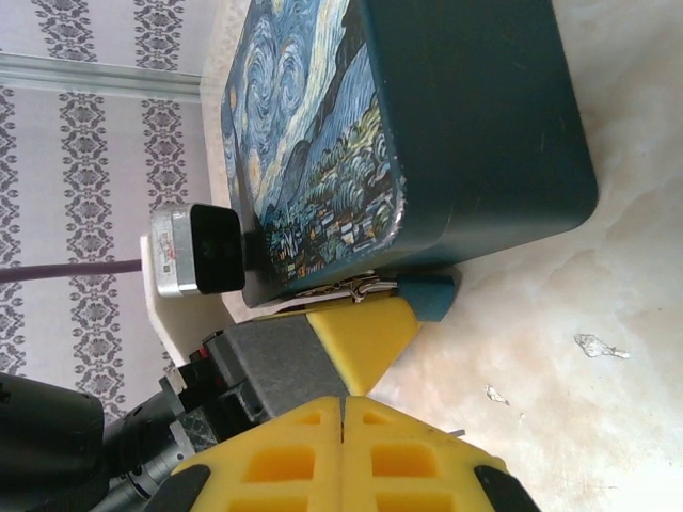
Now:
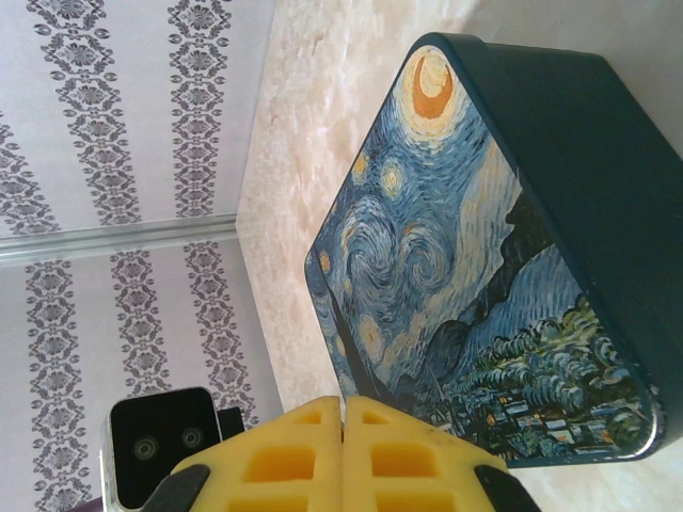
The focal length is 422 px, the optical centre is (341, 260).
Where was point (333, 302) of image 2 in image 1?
[235, 141]
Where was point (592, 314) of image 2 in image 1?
[378, 111]
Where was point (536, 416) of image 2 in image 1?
[336, 223]
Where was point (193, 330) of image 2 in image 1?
[142, 188]
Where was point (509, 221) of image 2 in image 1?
[343, 24]
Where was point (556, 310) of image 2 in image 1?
[359, 114]
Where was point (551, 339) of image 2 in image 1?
[352, 145]
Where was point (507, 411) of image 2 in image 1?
[322, 223]
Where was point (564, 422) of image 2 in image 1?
[351, 225]
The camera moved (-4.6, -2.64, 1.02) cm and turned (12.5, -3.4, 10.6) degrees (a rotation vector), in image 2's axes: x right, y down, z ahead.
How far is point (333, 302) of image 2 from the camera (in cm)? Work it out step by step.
Match in image 1: (235, 141)
Lens distortion: small
With the camera's turn undone = (235, 141) rotated by (-12.5, 3.4, -10.6) degrees = (253, 255)
Shift in x = 253 − 333 = -80 px
Pixels from centre = 253 − 341 = -88 px
Depth = (focal length × move right − pixels from centre × move ahead) / shift = (422 × (-4.6) − (-88) × 1.02) / (-80) = (-1941.2 − (-89.76)) / (-80) = -1851.44 / (-80) = 23.1 cm
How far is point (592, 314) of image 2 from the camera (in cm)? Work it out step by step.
Match in image 1: (378, 111)
Lens distortion: small
With the camera's turn undone = (378, 111) rotated by (-12.5, 3.4, -10.6) degrees = (382, 201)
Shift in x = 382 − 592 = -210 px
Pixels from centre = 382 − 341 = 41 px
Depth = (focal length × move right − pixels from centre × move ahead) / shift = (422 × (-4.6) − 41 × 1.02) / (-210) = (-1941.2 − 41.82) / (-210) = -1983.02 / (-210) = 9.4 cm
